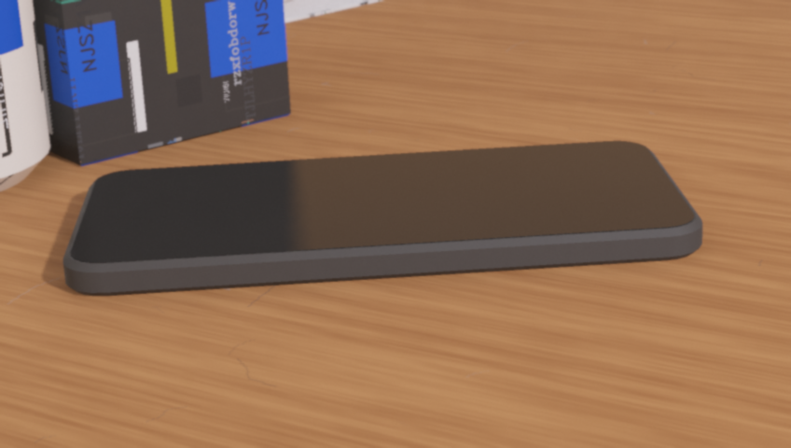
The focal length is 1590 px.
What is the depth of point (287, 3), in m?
0.63
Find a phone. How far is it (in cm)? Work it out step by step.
Pixel: (377, 218)
Edges: (71, 235), (685, 197)
Apparent size = sqrt((685 - 71)**2 + (235 - 197)**2) = 615 px
Real size ~ 14.9 cm
Depth = focal length * real size / apparent size = 1590 * 14.9 / 615 = 38.5 cm
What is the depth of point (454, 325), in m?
0.34
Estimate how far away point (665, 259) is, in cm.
37.2
